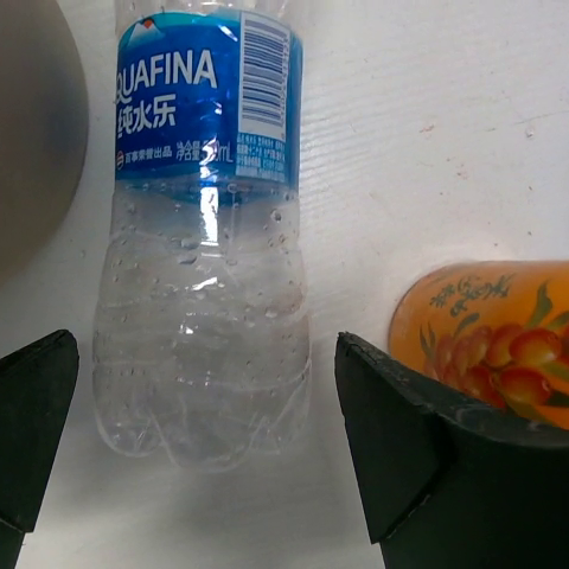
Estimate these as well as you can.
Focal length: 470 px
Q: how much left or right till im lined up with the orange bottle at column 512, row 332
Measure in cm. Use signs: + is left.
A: -7.8
